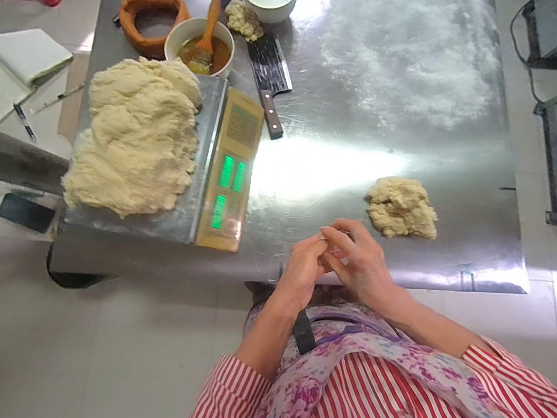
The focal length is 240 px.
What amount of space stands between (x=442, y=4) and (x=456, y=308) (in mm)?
1401

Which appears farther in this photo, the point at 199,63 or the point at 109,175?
the point at 199,63

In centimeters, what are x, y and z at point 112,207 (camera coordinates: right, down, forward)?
(-25.4, -0.2, 36.9)

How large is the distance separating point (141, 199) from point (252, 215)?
229 millimetres

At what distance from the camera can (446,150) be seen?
1.900 feet

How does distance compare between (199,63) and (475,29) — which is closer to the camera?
(199,63)

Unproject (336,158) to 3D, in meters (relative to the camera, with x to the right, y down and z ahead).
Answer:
(0.137, -0.120, 0.574)

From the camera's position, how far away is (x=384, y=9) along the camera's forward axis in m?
0.663

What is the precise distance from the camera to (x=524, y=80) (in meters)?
1.623

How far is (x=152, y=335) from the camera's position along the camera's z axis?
162.1 cm

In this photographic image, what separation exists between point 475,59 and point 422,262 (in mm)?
550

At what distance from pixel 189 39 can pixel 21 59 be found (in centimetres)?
70.3

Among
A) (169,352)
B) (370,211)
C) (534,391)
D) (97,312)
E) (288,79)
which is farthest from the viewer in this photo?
(169,352)

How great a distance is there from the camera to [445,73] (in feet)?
2.055

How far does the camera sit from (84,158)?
353mm

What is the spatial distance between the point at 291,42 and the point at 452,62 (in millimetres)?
424

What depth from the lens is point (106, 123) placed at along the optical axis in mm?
358

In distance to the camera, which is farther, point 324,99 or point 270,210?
point 324,99

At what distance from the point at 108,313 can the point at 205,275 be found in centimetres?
58.5

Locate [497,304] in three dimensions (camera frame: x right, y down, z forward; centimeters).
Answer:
(112.2, 48.9, 123.3)

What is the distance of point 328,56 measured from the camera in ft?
2.059

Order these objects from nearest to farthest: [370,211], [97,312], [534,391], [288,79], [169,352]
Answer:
[534,391]
[370,211]
[288,79]
[97,312]
[169,352]

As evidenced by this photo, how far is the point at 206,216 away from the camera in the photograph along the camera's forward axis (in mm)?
465
